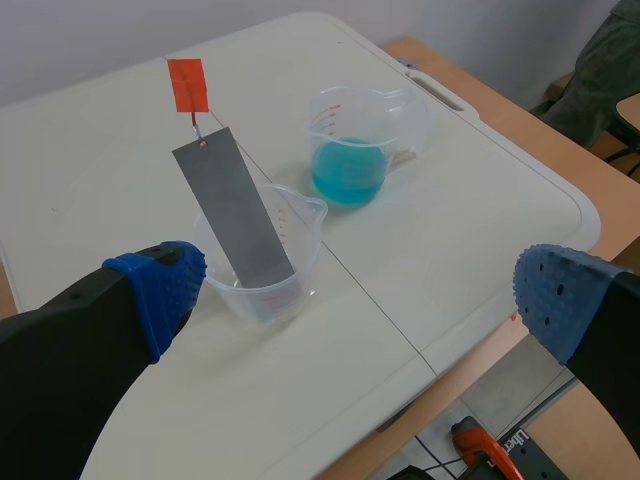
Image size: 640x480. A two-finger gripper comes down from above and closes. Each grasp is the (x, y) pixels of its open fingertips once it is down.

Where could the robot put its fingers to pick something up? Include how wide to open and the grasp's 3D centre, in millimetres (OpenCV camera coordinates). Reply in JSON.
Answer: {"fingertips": [[156, 135], [233, 99]], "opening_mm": 47, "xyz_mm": [-69, -72, 213]}

